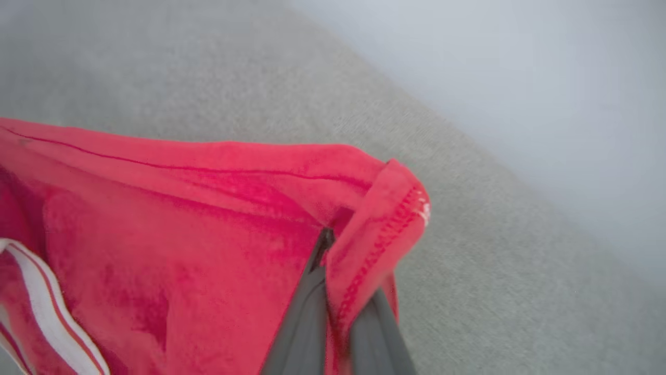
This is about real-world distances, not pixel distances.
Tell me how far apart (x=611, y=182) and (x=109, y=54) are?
59.5 centimetres

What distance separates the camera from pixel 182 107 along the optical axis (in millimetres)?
260

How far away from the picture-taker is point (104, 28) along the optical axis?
301 mm

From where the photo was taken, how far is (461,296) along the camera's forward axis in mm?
212

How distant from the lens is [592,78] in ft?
0.828

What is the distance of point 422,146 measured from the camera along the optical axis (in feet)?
0.827

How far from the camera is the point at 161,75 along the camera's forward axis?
27.4cm

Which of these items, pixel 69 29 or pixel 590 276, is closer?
pixel 590 276

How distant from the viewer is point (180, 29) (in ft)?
0.973

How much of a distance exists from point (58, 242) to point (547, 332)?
0.413 m

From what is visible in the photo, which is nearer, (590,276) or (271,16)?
(590,276)

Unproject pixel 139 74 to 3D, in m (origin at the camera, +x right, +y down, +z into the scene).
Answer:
(-0.211, -0.124, 0.275)

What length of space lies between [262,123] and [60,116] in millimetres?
223

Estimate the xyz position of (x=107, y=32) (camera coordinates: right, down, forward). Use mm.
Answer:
(-271, -188, 299)

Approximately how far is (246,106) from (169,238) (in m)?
0.142

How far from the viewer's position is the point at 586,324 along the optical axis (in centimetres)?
21.2

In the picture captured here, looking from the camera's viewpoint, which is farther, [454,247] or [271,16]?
[271,16]

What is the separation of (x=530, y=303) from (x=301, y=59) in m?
0.320

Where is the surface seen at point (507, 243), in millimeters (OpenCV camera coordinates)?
(156, 49, 229)

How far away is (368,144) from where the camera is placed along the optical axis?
0.249 metres

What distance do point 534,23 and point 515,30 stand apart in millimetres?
17
